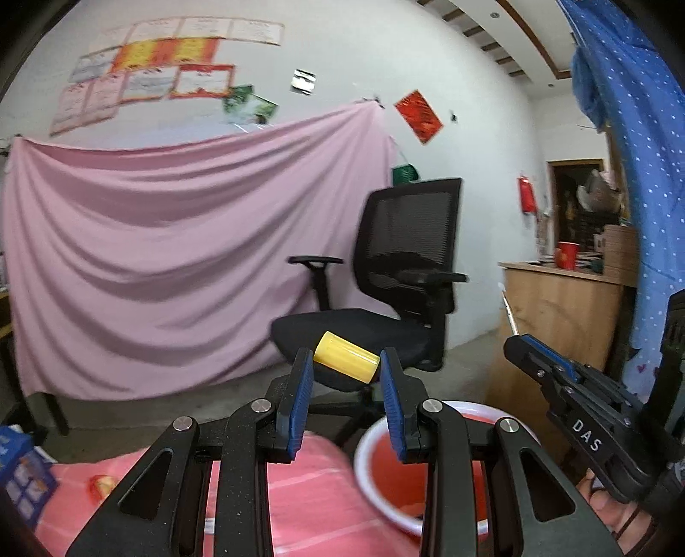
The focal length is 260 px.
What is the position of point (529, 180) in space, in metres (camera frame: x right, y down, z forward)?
(2.202, -1.286, 2.339)

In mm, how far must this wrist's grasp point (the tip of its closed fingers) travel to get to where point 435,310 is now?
510

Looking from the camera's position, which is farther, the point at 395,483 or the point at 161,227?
the point at 161,227

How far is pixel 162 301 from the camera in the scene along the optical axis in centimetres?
80.3

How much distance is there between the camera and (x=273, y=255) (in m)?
1.028

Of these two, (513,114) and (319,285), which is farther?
(513,114)

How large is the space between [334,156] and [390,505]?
1227 millimetres

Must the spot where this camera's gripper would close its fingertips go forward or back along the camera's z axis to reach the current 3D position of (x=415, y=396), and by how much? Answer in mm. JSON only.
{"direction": "back", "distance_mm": 50}

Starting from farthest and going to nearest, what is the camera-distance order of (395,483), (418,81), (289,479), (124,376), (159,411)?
(418,81) > (159,411) > (124,376) > (395,483) > (289,479)

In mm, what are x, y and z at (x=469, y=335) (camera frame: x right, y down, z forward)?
(989, 362, 1882)

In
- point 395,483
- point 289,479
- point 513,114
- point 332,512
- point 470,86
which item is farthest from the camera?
point 513,114

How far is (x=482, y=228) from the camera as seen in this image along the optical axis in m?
1.817

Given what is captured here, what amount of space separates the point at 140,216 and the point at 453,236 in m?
1.077

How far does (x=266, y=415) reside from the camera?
69 mm

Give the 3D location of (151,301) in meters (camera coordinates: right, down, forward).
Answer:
(-0.706, 0.046, 0.780)

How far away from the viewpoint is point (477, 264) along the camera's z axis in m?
1.813

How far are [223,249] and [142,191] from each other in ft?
1.336

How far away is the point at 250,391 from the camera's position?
1081 mm

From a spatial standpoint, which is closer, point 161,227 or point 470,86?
point 161,227

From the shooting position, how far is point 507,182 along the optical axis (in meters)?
2.014

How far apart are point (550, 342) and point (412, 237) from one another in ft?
1.893

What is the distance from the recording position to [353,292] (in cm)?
119.3

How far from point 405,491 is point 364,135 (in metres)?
1.390

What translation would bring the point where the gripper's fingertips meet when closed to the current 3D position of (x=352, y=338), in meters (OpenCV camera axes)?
(0.024, 0.099, 0.575)

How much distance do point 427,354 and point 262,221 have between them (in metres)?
0.755

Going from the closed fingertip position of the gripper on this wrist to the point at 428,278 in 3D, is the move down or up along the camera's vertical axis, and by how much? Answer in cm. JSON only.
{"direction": "up", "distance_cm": 5.6}

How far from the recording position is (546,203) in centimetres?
270.5
